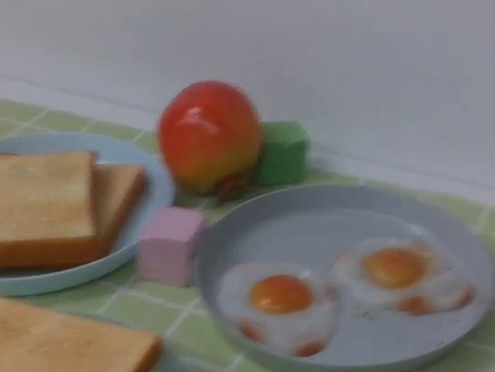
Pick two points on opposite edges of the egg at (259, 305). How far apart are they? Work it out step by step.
True size: about 7.4 cm
Opposite edges: (217, 298), (338, 318)
Size in pixels = sqrt((338 - 217)^2 + (318 - 298)^2) = 123 px
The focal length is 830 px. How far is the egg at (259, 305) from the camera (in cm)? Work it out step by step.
Depth = focal length * true size / size in pixels = 830 * 7.4 / 123 = 49.9 cm
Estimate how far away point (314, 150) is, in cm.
67.3
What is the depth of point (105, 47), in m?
0.708
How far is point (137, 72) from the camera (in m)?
0.708
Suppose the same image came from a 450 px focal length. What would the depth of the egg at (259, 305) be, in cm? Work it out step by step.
Depth = focal length * true size / size in pixels = 450 * 7.4 / 123 = 27.1 cm
